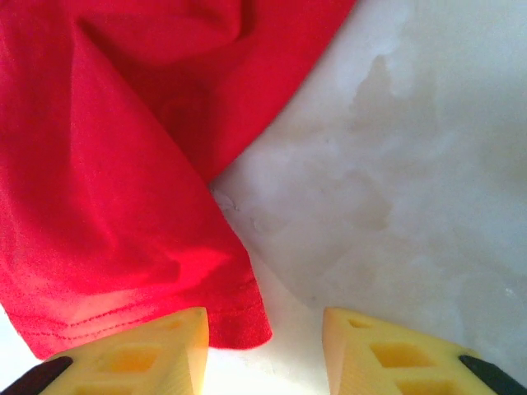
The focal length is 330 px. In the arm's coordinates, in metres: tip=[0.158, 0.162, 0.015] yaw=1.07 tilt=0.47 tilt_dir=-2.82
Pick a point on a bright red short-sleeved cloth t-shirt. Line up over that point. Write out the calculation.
Bright red short-sleeved cloth t-shirt: at (132, 99)
Spot straight below the gripper: (275, 310)
Gap right in the picture ≈ -0.045 m
Gap up in the picture ≈ 0.065 m
Picture right, in the arm's axes = (cos(yaw), sin(yaw)) = (cos(1.07), sin(1.07)) = (0.480, 0.877)
Picture up, in the arm's axes = (-sin(yaw), cos(yaw)) = (-0.877, 0.480)
Move = gap right × picture right + gap up × picture up = -0.045 × (0.480, 0.877) + 0.065 × (-0.877, 0.480) = (-0.079, -0.008) m
New position = tip + move = (0.158, 0.162) + (-0.079, -0.008) = (0.079, 0.154) m
Length of the move = √((-0.079)² + (-0.008)²) = 0.079 m
Lined up to begin with (within 0.02 m)? 0.079 ≥ 0.02, so no
